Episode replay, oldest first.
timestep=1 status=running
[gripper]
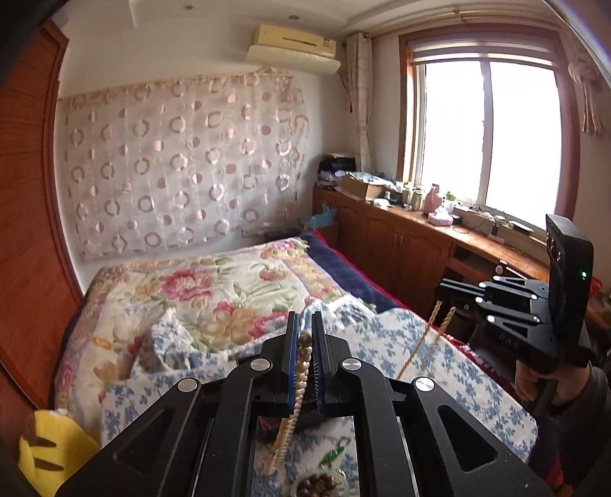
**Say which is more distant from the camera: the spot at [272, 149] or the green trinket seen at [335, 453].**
the spot at [272, 149]

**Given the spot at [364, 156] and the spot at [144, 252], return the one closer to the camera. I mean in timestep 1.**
the spot at [144, 252]

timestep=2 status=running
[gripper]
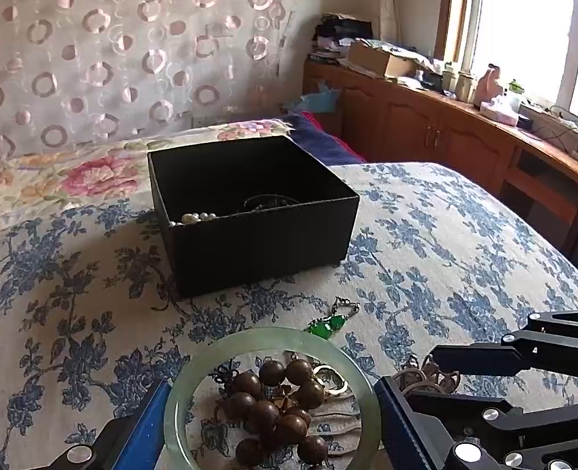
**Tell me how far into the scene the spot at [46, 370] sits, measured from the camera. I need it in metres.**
approx. 0.16 m

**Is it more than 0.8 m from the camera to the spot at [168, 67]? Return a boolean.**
true

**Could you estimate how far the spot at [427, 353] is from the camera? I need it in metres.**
approx. 0.20 m

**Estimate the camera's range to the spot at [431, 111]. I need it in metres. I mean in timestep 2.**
approx. 1.43 m

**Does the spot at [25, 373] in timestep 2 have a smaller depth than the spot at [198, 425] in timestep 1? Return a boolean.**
false

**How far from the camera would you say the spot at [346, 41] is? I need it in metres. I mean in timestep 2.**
approx. 1.92 m

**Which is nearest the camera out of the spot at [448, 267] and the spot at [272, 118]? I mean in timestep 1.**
the spot at [448, 267]

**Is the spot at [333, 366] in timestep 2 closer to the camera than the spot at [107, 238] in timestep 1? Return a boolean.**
true

